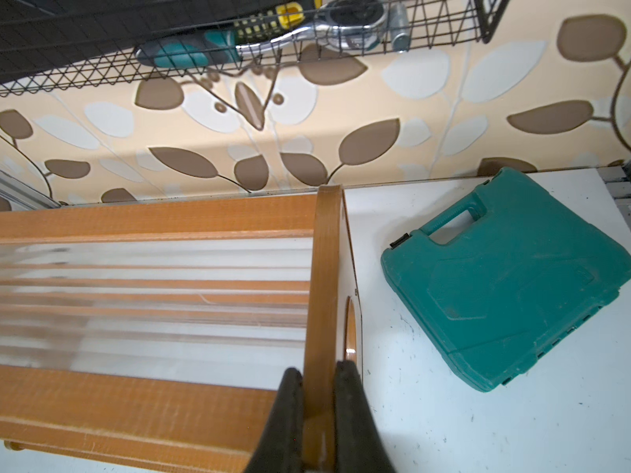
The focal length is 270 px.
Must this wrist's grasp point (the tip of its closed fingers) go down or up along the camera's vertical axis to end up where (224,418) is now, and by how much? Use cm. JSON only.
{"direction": "down", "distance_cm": 1.9}

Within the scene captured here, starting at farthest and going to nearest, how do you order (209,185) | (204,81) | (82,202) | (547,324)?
(82,202), (209,185), (204,81), (547,324)

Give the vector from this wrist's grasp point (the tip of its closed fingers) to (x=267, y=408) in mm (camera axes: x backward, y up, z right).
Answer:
(-8, -14, -19)

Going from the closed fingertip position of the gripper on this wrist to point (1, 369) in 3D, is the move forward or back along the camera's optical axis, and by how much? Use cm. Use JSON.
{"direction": "forward", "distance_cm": 3.1}

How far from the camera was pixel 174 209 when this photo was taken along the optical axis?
0.16 m

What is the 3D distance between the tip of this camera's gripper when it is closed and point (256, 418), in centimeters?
3.0

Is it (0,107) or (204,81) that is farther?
(0,107)

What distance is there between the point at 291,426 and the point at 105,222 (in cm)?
16.3

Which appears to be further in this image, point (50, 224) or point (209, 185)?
point (209, 185)

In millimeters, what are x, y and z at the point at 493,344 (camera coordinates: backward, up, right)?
(-298, -112, 198)

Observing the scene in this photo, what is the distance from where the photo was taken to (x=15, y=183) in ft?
1.72

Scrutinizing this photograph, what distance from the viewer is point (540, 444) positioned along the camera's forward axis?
298mm

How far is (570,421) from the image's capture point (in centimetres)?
30.1

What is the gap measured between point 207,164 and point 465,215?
1.418 ft

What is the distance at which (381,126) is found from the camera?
37.9cm

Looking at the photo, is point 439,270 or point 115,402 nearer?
point 115,402

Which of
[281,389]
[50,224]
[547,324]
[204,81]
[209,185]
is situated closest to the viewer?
[281,389]

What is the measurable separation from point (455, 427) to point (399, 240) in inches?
8.64

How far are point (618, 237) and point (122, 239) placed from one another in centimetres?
58.2

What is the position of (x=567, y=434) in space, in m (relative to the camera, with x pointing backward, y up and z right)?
(-0.298, -0.205, 0.280)

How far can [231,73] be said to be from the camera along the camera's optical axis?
1.053 ft

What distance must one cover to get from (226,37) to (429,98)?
28.2 cm

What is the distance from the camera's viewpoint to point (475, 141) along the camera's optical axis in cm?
39.4

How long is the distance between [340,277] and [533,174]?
48.2cm

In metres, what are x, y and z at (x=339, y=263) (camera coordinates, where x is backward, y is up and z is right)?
(-0.113, -0.010, 0.010)

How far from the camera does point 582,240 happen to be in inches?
12.75

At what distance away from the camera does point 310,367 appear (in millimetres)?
92
